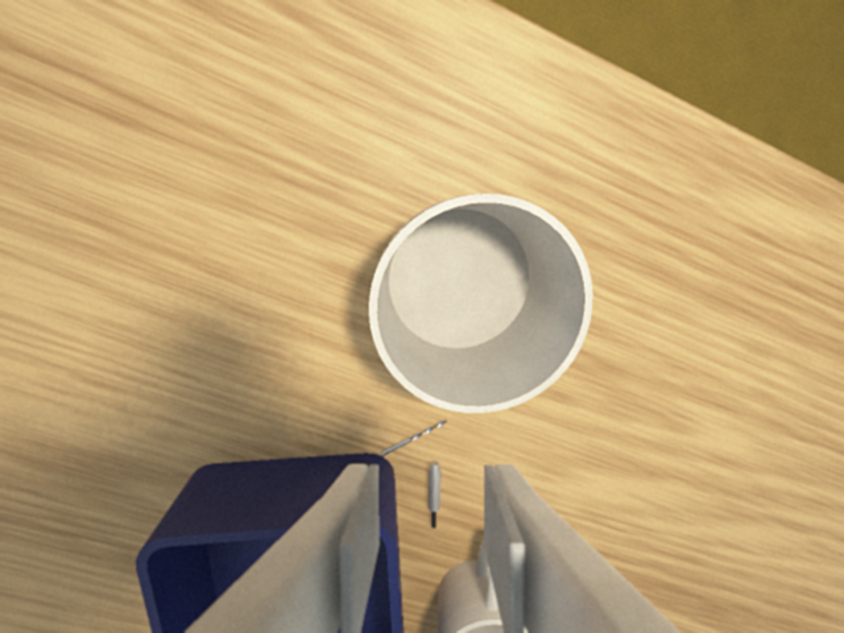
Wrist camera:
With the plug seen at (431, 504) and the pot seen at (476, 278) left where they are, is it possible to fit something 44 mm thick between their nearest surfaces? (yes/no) Yes.
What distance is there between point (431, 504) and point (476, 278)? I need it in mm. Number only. 173
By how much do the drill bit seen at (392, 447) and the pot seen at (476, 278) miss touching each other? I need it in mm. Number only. 52
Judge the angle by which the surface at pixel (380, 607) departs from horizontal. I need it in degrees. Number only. 0
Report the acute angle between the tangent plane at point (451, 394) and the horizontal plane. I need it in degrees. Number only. 88
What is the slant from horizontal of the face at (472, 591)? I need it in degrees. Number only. 84
